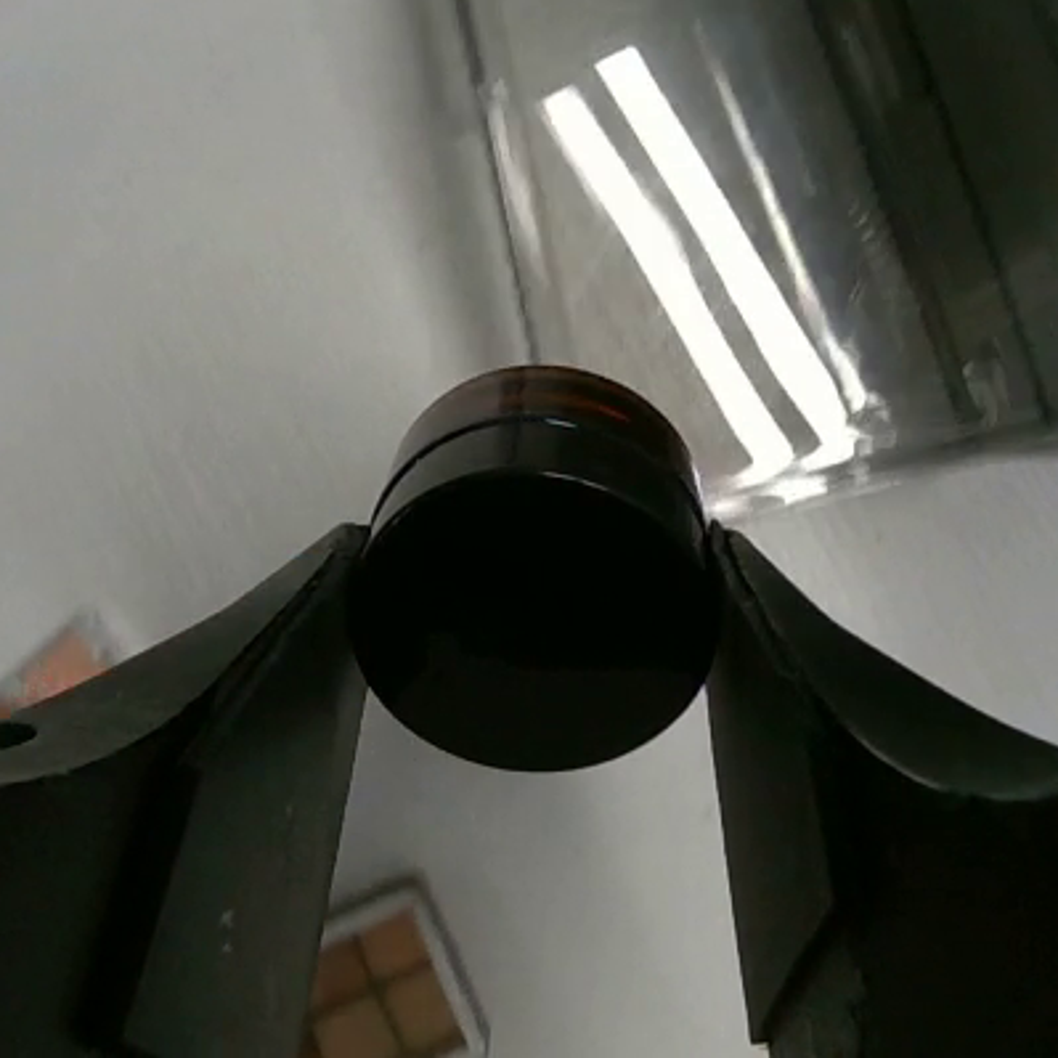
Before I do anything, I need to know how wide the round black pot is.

4.3cm, roughly.

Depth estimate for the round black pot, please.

12.7cm.

